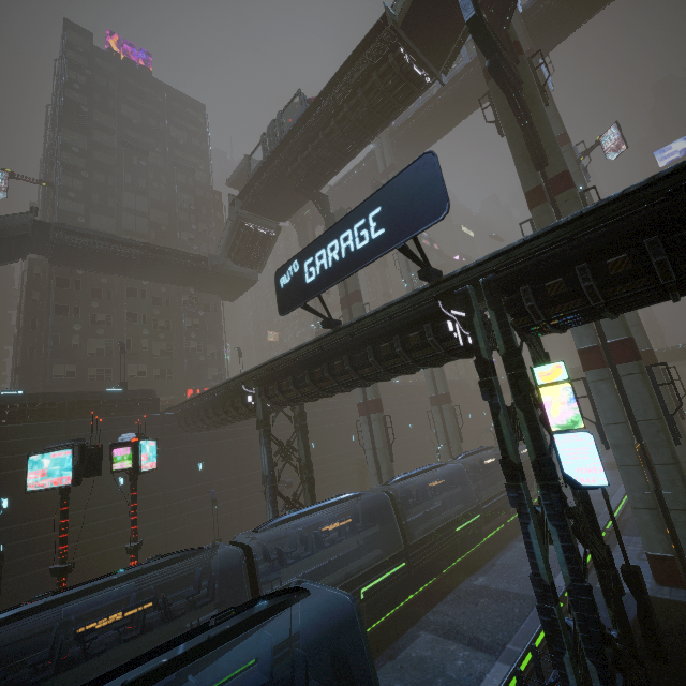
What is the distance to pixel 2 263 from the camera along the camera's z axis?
27.8m

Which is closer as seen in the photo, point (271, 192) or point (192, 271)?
point (271, 192)

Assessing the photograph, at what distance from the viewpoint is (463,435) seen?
191 ft

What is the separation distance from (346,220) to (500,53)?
1412 cm

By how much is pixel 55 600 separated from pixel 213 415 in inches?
545

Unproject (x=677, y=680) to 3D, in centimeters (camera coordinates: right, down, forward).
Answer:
(946, 952, 969)

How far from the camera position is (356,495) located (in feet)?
57.6

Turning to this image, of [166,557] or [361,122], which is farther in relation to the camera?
[361,122]

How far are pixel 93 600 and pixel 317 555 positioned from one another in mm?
7654

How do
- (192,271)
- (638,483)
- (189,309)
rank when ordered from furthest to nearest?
(189,309)
(192,271)
(638,483)

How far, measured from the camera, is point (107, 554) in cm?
2302

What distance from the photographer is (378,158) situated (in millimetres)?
41656

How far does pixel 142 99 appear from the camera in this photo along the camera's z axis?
48562mm

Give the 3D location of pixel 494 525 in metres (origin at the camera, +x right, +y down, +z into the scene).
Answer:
(11.40, 13.74, 25.78)

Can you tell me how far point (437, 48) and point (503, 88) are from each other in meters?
6.16

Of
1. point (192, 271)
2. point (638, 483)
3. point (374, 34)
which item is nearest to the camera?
point (638, 483)

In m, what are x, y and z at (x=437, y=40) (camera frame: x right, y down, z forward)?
(5.74, -18.33, 20.77)

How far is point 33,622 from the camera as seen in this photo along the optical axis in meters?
20.1

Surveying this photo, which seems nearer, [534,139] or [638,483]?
[638,483]

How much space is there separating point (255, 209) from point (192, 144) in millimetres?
29959

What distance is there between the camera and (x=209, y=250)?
4822 cm

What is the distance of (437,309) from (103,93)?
186 ft

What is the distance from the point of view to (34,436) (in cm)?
2242
